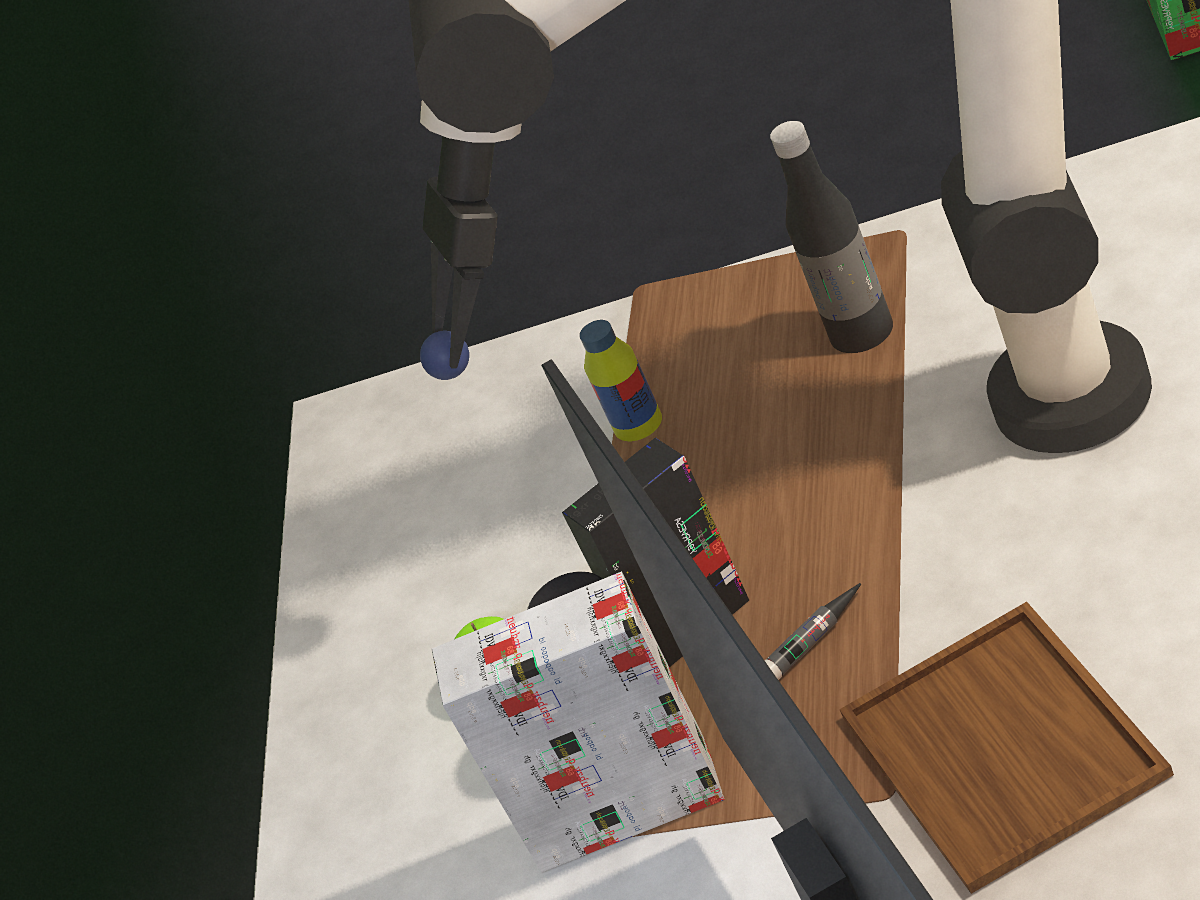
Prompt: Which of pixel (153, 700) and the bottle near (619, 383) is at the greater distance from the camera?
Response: pixel (153, 700)

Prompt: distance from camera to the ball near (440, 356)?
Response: 6.5 ft

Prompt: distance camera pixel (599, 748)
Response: 6.1 ft

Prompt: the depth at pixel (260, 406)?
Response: 12.6 ft

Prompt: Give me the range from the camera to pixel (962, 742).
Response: 6.1 ft

